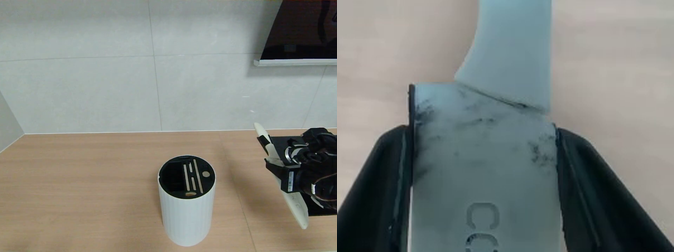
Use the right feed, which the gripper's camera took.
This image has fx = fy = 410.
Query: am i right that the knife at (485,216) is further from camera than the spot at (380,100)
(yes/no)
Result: no
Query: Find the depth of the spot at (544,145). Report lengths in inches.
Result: about 4.9 in
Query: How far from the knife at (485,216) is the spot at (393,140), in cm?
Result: about 3.4 cm
